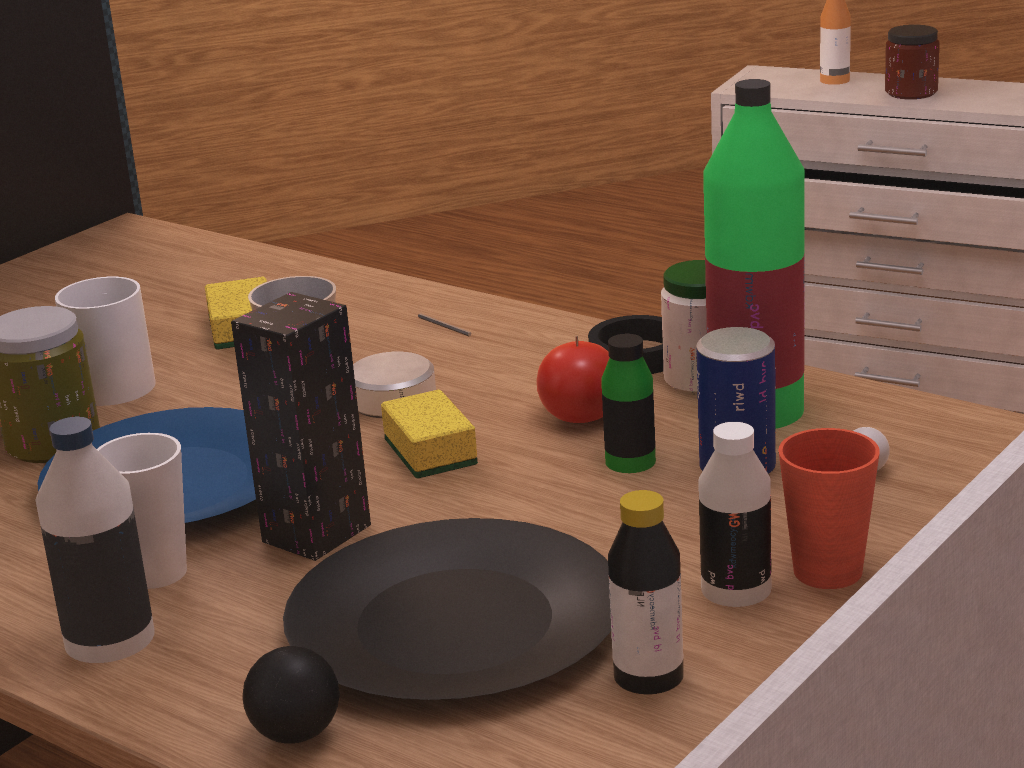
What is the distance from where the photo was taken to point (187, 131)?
3900 millimetres

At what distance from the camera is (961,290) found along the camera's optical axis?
2.977 metres

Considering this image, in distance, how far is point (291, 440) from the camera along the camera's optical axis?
146.5 centimetres

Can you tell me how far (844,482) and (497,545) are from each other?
0.956ft

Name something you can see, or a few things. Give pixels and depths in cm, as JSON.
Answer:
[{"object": "bottle", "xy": [758, 239], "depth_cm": 159.0}]

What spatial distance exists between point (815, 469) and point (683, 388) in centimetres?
32.1

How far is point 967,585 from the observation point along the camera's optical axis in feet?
4.188

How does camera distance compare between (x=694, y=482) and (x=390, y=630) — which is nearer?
(x=390, y=630)

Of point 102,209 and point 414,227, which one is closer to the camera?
point 102,209

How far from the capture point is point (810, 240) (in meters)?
3.063

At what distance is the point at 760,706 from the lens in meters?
1.068

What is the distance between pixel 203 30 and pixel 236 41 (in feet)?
0.240

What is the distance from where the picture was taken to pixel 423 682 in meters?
1.317

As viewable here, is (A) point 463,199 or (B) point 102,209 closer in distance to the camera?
(B) point 102,209

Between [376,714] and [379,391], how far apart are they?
482 mm

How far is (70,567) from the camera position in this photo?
4.442 ft

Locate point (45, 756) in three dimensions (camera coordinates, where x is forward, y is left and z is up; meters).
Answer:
(2.352, 0.597, -0.477)

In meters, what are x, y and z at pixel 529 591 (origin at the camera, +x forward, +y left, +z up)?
(1.433, -0.014, -0.162)
